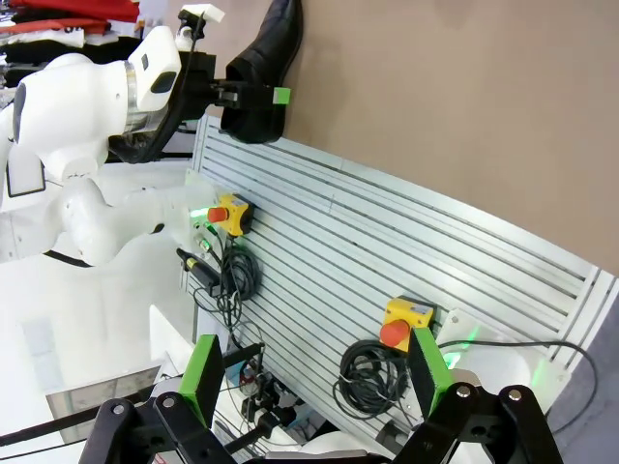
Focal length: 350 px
The camera sees the slatted metal panel at (406, 251) at a depth of 59.4 centimetres.
For the surface at (472, 33) versus the surface at (404, 336), closer to the camera is the surface at (472, 33).
The photo places the surface at (228, 435) at a depth of 91.9 centimetres.
